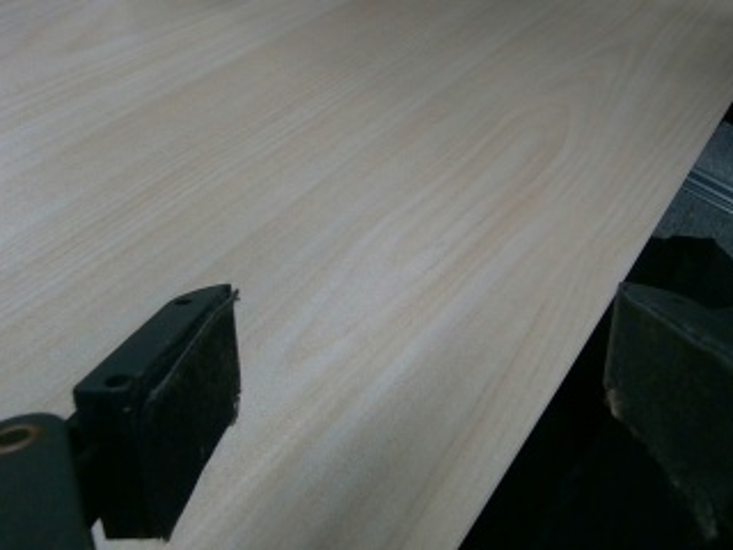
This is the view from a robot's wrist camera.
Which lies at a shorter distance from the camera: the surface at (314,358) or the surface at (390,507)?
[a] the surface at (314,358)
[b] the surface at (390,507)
b
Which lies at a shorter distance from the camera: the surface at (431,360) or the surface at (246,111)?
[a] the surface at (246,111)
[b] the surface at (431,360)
b
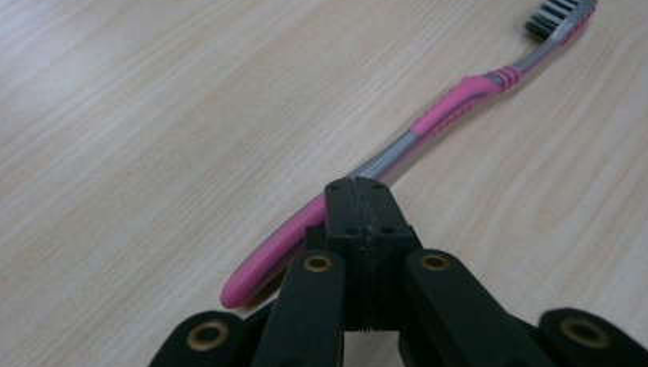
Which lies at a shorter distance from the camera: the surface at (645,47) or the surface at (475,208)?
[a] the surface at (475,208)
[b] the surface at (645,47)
a
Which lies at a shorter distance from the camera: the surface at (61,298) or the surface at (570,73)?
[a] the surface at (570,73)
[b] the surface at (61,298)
b
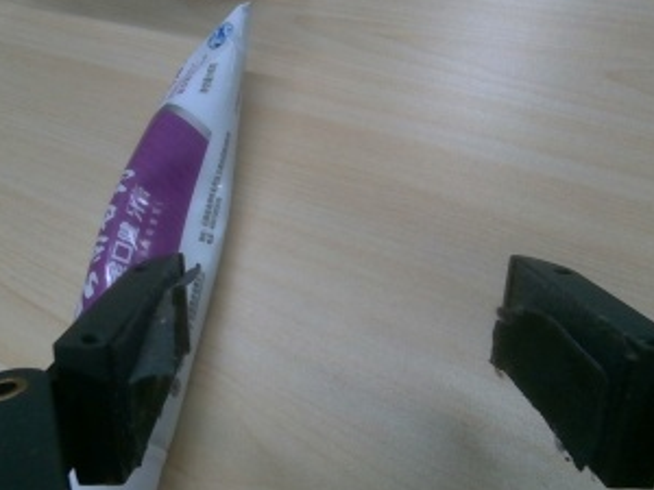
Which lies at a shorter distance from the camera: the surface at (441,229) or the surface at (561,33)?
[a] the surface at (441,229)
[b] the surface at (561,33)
a
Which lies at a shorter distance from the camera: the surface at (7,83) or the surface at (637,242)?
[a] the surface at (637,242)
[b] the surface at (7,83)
a
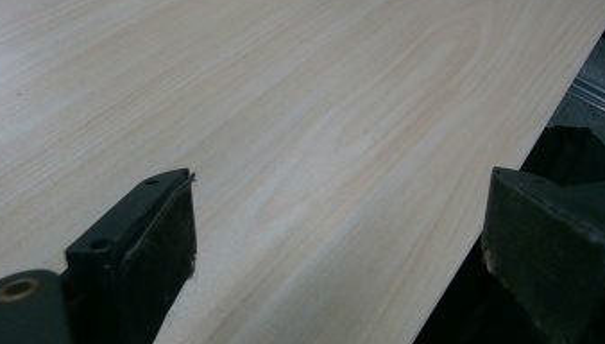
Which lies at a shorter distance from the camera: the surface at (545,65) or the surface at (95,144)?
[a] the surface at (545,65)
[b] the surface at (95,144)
b
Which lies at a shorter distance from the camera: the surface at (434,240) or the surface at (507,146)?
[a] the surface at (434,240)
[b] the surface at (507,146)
a
